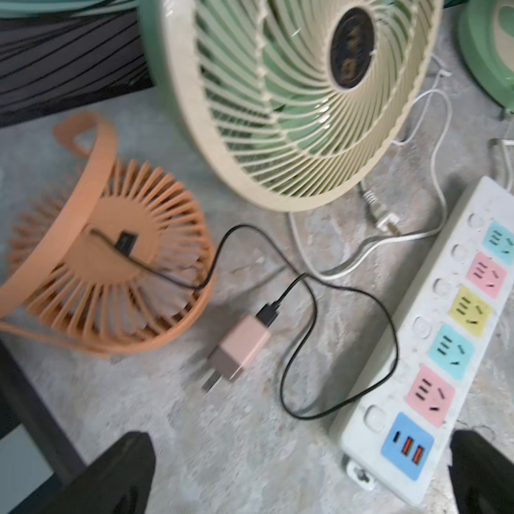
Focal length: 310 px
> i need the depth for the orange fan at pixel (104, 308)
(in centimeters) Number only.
19.6
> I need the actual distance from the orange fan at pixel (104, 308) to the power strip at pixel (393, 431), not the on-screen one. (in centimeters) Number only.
21.9
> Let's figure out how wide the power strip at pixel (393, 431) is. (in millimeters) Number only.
82
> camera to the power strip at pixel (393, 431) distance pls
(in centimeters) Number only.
23.6
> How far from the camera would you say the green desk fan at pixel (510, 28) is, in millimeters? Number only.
402
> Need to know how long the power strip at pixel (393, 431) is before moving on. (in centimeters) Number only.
30.2
